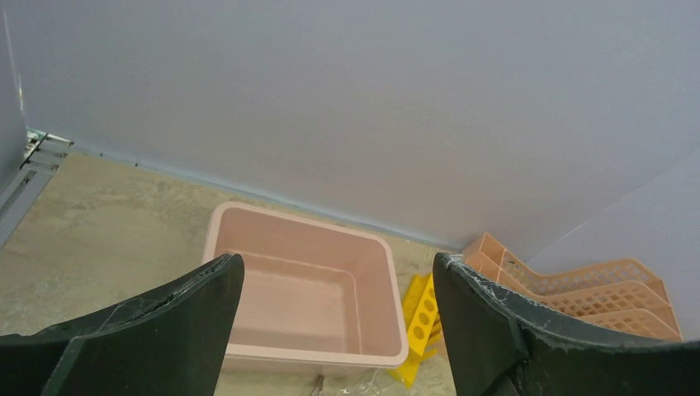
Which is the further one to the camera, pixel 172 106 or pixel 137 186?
pixel 137 186

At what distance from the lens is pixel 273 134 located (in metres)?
0.64

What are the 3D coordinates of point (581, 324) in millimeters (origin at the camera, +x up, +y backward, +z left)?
(-27, -78, -50)

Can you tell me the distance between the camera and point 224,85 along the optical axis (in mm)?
560

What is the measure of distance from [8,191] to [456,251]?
2.976 feet

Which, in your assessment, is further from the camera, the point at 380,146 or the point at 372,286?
the point at 380,146

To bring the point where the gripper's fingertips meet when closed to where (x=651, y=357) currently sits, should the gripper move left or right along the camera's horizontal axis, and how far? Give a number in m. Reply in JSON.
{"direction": "right", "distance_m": 0.044}

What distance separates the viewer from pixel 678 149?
752 mm

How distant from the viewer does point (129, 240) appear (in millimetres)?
554

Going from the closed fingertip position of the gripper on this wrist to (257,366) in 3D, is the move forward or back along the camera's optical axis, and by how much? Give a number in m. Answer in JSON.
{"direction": "forward", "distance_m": 0.346}

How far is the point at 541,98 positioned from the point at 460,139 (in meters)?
0.15

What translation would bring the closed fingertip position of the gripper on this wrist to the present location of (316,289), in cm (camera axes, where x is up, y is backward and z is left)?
(-13.6, -50.2, 6.3)

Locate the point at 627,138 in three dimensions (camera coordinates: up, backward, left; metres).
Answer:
(0.129, -0.712, -0.553)

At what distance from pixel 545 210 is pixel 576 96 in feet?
1.10

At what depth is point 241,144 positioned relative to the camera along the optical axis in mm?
650

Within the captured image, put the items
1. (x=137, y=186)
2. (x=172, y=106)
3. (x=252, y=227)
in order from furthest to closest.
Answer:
(x=137, y=186)
(x=172, y=106)
(x=252, y=227)

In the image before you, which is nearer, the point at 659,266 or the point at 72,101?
the point at 72,101

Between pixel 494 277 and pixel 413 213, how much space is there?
237 millimetres

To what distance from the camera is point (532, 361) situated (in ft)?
0.22

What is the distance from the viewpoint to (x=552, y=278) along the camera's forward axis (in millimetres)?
860

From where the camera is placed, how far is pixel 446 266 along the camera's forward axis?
128 mm

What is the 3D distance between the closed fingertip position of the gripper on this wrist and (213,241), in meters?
0.36

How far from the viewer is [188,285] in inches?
4.06

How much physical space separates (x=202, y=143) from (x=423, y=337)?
0.52 metres

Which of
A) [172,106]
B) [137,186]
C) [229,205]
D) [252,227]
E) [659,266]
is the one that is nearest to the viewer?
[229,205]

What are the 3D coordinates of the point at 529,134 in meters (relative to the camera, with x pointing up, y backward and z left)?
(0.130, -0.682, -0.337)

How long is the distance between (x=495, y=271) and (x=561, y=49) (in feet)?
1.57
